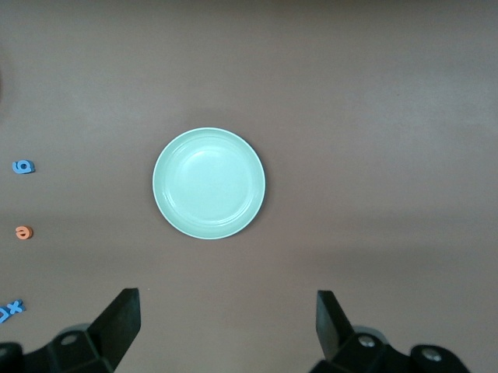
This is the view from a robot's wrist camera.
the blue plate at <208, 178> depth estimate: 55 centimetres
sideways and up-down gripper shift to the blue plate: Left by 6 centimetres / up by 3 centimetres
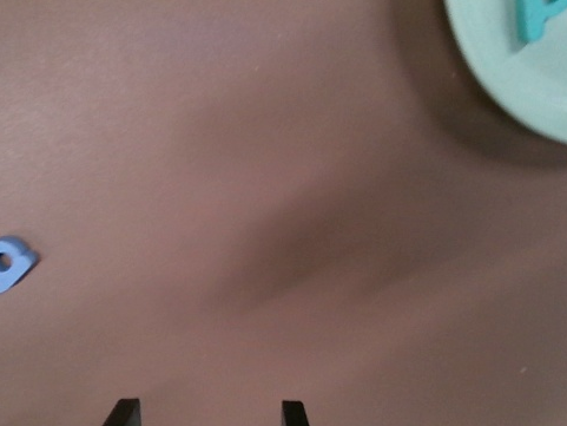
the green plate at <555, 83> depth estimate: 23 centimetres
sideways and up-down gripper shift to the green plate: Right by 17 centimetres / up by 14 centimetres
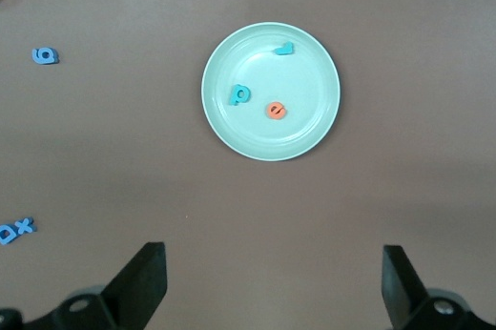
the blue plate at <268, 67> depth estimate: 54 centimetres
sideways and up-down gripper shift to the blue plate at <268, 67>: Left by 3 centimetres / up by 9 centimetres
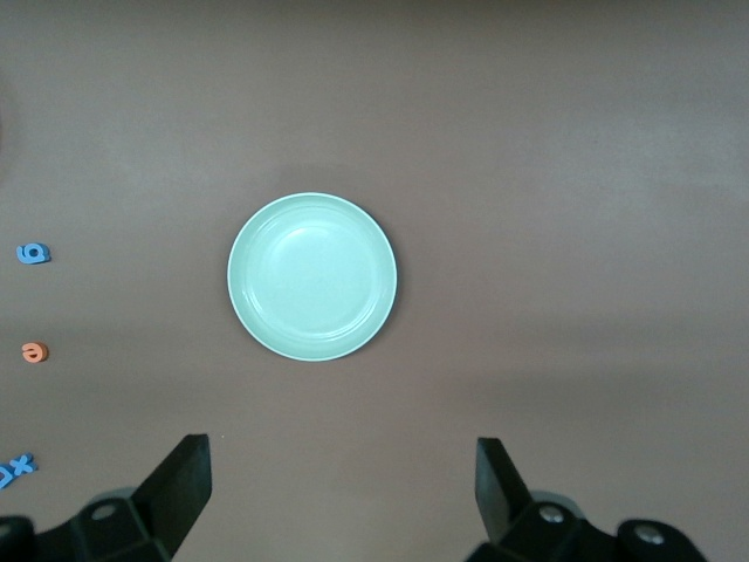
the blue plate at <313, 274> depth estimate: 55 centimetres
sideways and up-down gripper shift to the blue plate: Left by 6 centimetres / up by 2 centimetres
